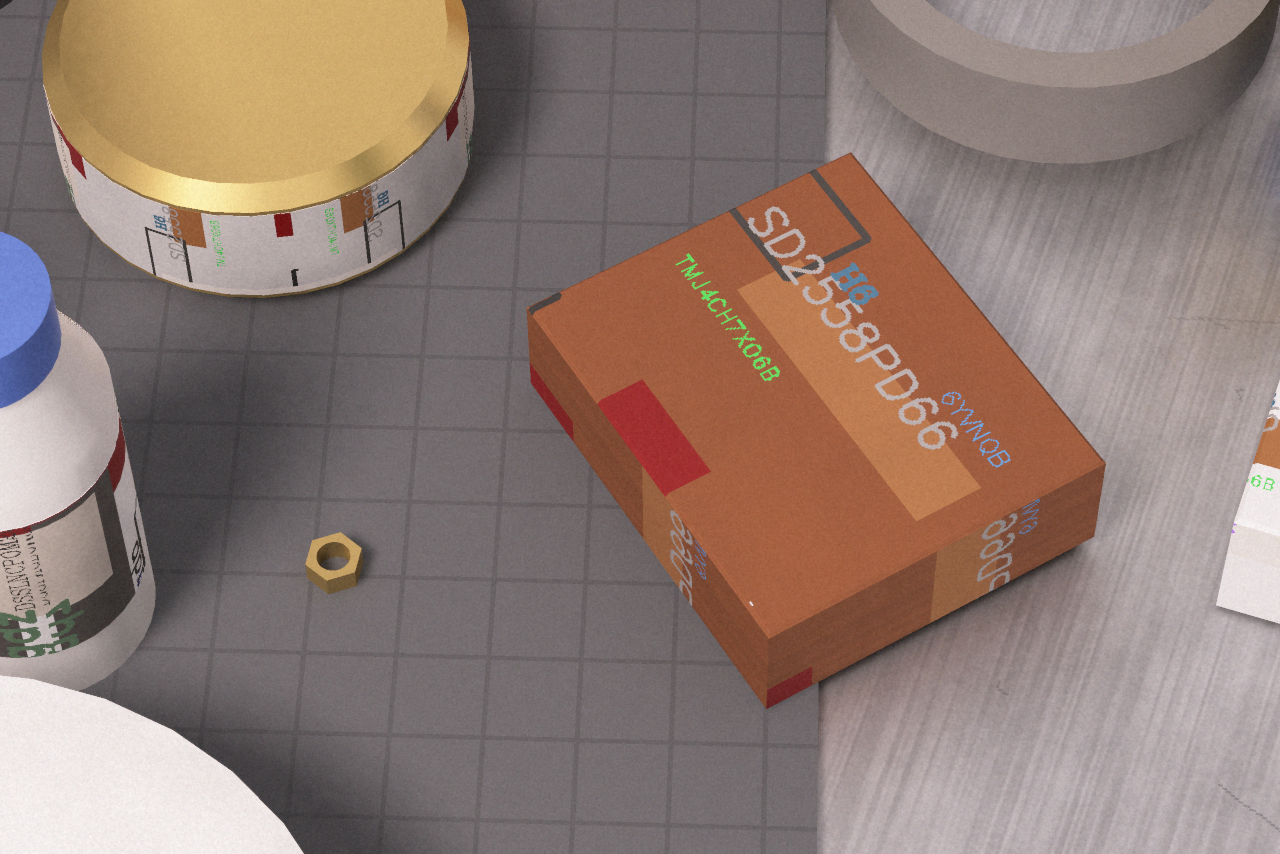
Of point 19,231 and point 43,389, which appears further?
point 19,231

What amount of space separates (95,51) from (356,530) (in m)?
0.11

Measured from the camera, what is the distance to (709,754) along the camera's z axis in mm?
687

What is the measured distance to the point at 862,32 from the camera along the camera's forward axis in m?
0.78

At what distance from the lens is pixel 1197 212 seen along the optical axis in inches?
30.00

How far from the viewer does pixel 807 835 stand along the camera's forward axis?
67.7 cm

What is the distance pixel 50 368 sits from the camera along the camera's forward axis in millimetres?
637

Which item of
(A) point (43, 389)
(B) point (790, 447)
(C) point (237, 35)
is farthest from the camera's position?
(C) point (237, 35)

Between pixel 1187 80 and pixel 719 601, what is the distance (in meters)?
0.16

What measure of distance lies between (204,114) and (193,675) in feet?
0.37

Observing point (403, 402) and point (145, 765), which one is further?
point (403, 402)

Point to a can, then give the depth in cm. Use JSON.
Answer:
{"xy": [260, 133], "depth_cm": 72.8}

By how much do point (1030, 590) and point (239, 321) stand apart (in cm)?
16.6

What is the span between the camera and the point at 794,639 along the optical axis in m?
0.68

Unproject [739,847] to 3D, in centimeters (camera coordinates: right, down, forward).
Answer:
(1.8, 7.6, 67.6)

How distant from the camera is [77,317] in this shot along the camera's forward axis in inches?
29.38

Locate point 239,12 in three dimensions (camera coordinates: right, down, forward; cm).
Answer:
(-8.0, -8.3, 74.6)

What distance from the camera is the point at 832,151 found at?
772mm
